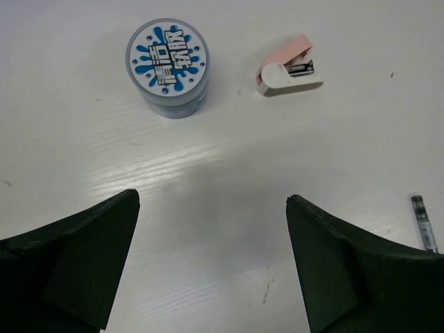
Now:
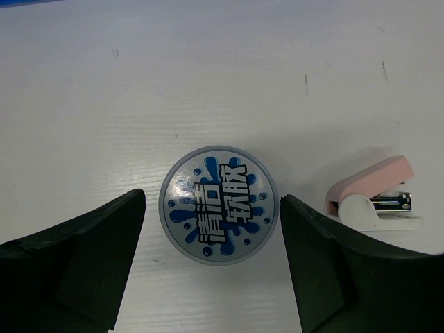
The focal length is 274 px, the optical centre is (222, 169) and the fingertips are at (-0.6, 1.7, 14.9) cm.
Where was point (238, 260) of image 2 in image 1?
[189, 96]
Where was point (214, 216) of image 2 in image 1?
[165, 66]
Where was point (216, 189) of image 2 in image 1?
[164, 48]
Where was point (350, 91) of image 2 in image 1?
out of view
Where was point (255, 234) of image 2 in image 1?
[196, 74]
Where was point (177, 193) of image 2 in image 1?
[138, 54]
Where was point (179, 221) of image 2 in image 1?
[142, 73]
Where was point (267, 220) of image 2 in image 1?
[202, 64]
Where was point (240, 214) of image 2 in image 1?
[183, 63]
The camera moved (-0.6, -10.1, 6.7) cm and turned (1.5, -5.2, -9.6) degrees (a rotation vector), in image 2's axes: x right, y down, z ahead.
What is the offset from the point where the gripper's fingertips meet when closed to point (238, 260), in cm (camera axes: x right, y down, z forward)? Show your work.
Match in image 1: (189, 96)
Lens distortion: small
With the camera's turn undone = (189, 96) rotated by (-1.5, 5.2, 9.6) degrees = (226, 102)
Parallax in y = 102 - 260 = -158 px
Pixels from centre = 102 - 169 = -67 px
Depth = (focal length * move down - pixels from centre * move ahead) / parallax = (274 * (-10.1) - (-67) * 6.7) / (-158) = (-2767.4 - (-448.9)) / (-158) = -2318.5 / (-158) = 14.7 cm
Right of the camera = (x - centre x) * depth / focal length = (238 - 222) * 14.7 / 274 = 0.9 cm
Down from the camera = (y - centre y) * depth / focal length = (260 - 169) * 14.7 / 274 = 4.9 cm
From the fingertips = (right, down, depth) - fingertips = (0.9, 4.9, 14.7) - (-0.6, 1.7, 14.9) = (1.5, 3.2, -0.2) cm
If I closed now, would that point be between the fingertips? no
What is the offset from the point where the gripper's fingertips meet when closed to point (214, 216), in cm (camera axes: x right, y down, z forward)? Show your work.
Match in image 1: (165, 66)
Lens distortion: small
With the camera's turn undone = (165, 66) rotated by (-1.5, 5.2, 9.6) degrees = (208, 69)
Parallax in y = 69 - 216 = -147 px
Pixels from centre = 69 - 169 = -100 px
Depth = (focal length * move down - pixels from centre * move ahead) / parallax = (274 * (-10.1) - (-100) * 6.7) / (-147) = (-2767.4 - (-670)) / (-147) = -2097.4 / (-147) = 14.3 cm
Right of the camera = (x - centre x) * depth / focal length = (214 - 222) * 14.3 / 274 = -0.4 cm
Down from the camera = (y - centre y) * depth / focal length = (216 - 169) * 14.3 / 274 = 2.5 cm
From the fingertips = (right, down, depth) - fingertips = (-0.4, 2.5, 14.3) - (-0.6, 1.7, 14.9) = (0.2, 0.8, -0.6) cm
If I closed now, would that point be between the fingertips? yes
